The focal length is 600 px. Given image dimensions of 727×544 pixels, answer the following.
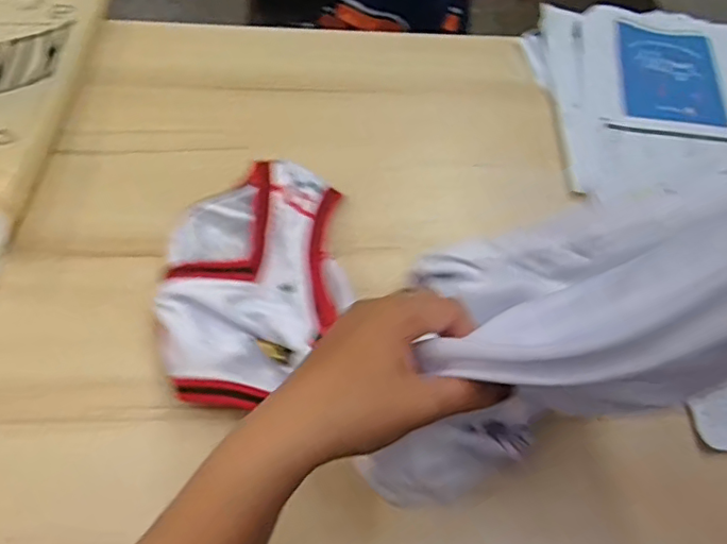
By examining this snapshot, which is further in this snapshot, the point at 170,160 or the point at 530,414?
the point at 170,160

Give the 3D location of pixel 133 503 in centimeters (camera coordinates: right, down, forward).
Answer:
(-17.4, 17.5, 45.7)

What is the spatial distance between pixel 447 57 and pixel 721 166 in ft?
1.05

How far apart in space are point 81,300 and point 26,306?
4.5cm

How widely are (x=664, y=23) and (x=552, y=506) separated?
59.8cm

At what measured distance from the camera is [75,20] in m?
0.65

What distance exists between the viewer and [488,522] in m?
0.46

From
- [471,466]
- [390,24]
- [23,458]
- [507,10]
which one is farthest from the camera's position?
[507,10]

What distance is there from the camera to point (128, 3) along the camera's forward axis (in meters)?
1.81

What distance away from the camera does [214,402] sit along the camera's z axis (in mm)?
465

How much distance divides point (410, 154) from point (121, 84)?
1.037ft

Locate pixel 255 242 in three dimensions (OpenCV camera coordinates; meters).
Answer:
(-0.098, -0.026, 0.548)

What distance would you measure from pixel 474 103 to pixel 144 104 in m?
0.35

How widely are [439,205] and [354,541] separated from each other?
1.155 ft

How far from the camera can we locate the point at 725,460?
484 millimetres

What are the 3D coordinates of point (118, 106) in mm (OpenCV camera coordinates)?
(-255, -172, 630)

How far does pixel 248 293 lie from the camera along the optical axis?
0.51m

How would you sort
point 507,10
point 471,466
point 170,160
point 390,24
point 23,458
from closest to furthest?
point 471,466
point 23,458
point 170,160
point 390,24
point 507,10

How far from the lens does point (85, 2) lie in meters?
0.66

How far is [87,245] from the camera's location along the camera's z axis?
55.1 centimetres

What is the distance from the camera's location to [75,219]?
0.56 m

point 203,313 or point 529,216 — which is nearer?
point 203,313

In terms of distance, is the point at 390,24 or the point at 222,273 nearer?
the point at 222,273
